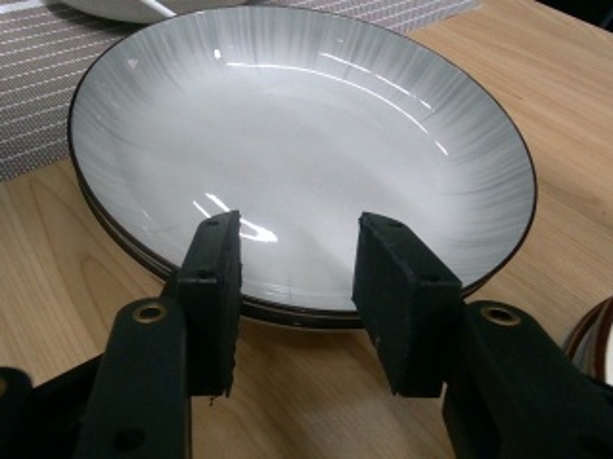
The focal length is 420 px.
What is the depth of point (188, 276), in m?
0.073
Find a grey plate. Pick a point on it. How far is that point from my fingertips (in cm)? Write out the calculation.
Where the fingertips would meet: pixel (290, 252), depth: about 11.2 cm
Grey plate: pixel (303, 144), depth: about 20.1 cm
Forward = object depth - fingertip depth = 20.1 - 11.2 = 8.9 cm
Right of the fingertips: about 1.3 cm
Down from the fingertips: about -4.7 cm
Straight-line distance = sqrt(forward^2 + right^2 + down^2) = sqrt(8.9^2 + 1.3^2 + (-4.7)^2) = 10.1 cm
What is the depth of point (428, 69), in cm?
20.7
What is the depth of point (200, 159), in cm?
18.4
